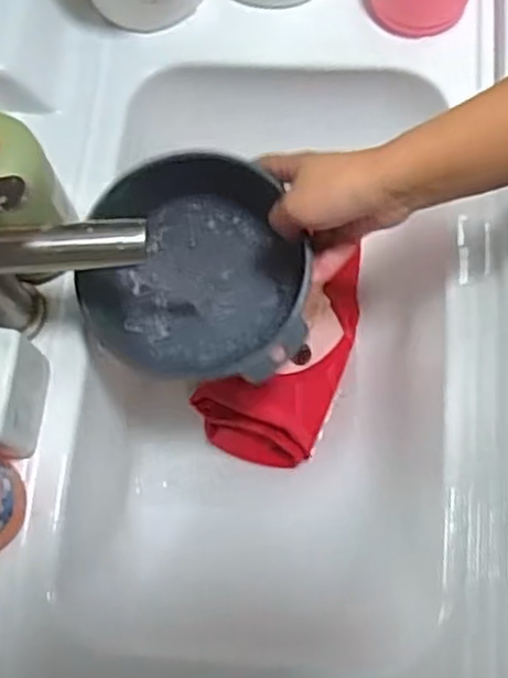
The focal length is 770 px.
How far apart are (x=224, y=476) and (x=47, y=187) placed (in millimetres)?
292

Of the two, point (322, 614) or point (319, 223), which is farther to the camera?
point (322, 614)

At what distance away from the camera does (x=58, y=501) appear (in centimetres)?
57.7

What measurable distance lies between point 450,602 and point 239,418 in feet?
0.75

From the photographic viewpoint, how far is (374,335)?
2.264 ft

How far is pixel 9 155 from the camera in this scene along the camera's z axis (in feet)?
1.65

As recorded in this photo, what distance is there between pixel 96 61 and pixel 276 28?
6.37 inches

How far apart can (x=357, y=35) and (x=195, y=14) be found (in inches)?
5.82

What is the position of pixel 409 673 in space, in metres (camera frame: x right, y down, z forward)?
(0.104, 0.223, 0.497)

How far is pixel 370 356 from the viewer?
2.269 ft

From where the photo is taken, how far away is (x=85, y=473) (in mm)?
659

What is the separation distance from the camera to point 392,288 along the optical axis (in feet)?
2.26

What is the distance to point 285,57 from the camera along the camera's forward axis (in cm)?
71.3

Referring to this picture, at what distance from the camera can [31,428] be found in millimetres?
551

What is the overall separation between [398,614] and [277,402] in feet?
0.65

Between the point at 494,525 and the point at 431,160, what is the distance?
26.4 centimetres

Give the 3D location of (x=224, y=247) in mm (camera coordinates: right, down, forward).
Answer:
(-21, -71, 613)

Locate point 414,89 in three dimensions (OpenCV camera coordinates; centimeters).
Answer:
(13.6, -20.7, 64.6)

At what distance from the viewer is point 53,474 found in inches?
22.62
